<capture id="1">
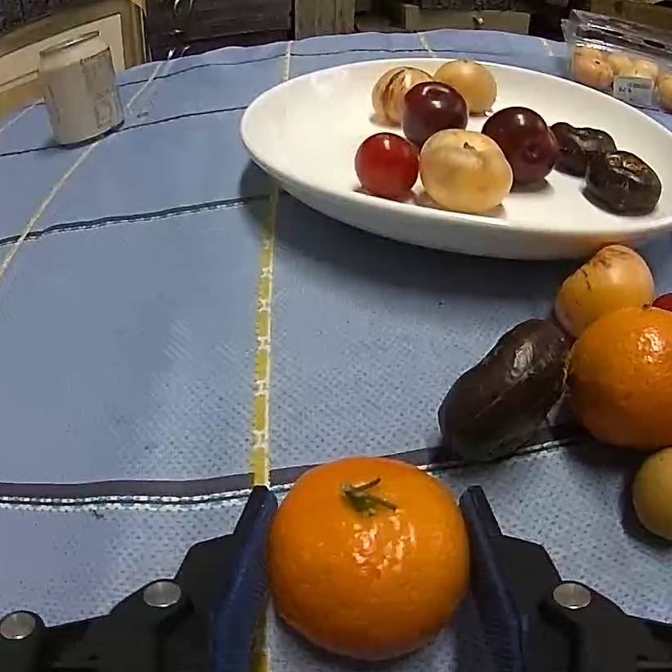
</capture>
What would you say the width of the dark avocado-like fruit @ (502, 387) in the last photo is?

0.024 m

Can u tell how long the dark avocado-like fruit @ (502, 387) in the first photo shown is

0.045 m

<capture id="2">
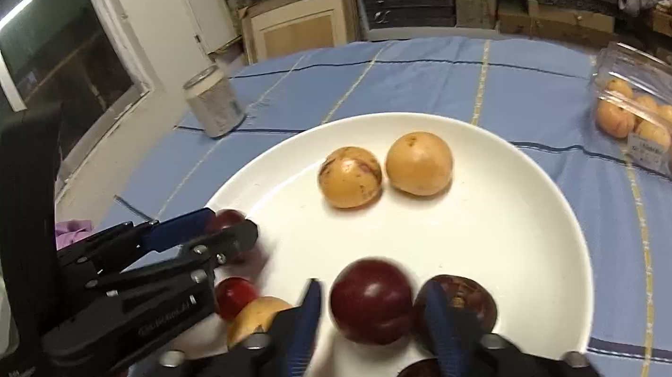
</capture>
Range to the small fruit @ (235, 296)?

0.150 m

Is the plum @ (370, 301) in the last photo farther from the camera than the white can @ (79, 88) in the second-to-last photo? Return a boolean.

false

